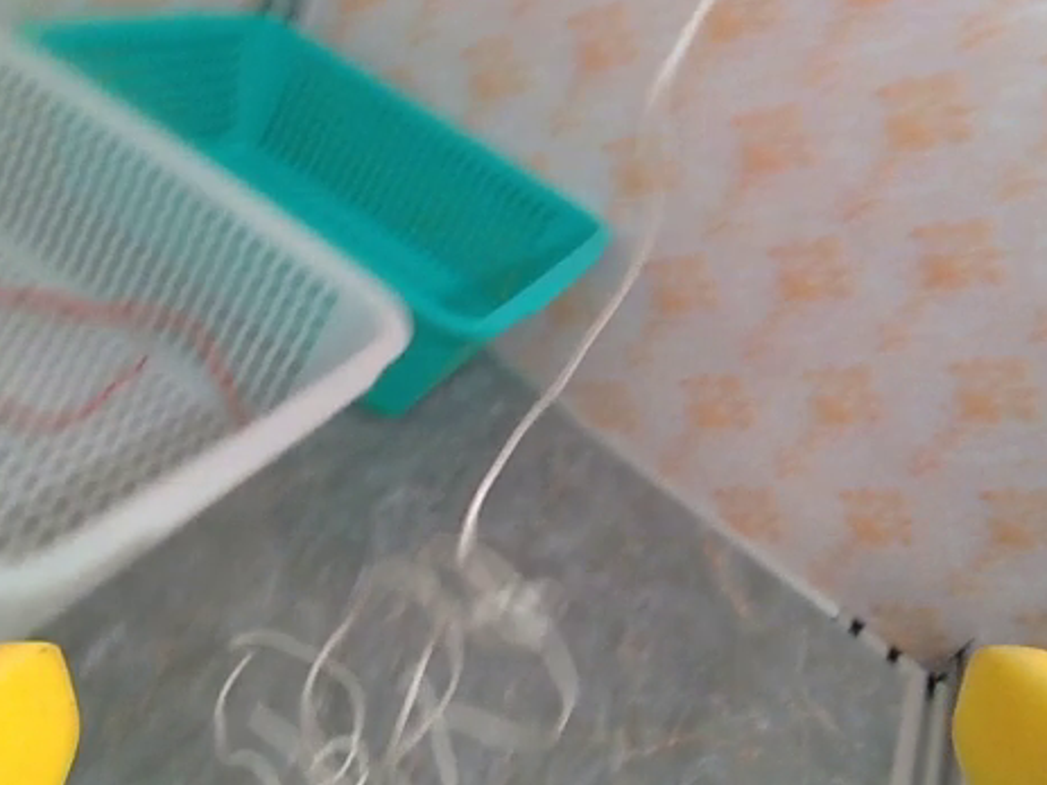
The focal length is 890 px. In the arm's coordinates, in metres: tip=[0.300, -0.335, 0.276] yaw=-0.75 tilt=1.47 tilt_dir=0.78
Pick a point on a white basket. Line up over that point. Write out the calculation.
White basket: at (87, 562)
Going straight down, the gripper lands: below the image
Error right in the image ≈ -0.070 m
Error up in the image ≈ 0.133 m
Image right, in the arm's axes = (cos(yaw), sin(yaw)) = (cos(-0.75), sin(-0.75)) = (0.732, -0.682)
Image up, in the arm's axes = (-sin(yaw), cos(yaw)) = (0.682, 0.732)
Move = error right × image right + error up × image up = -0.070 × (0.732, -0.682) + 0.133 × (0.682, 0.732) = (0.039, 0.145) m
Target = tip + move = (0.300, -0.335) + (0.039, 0.145) = (0.339, -0.190) m
Length of the move = √(0.039² + 0.145²) = 0.150 m
Lined up to begin with (within 0.02 m)? 0.150 ≥ 0.02, so no
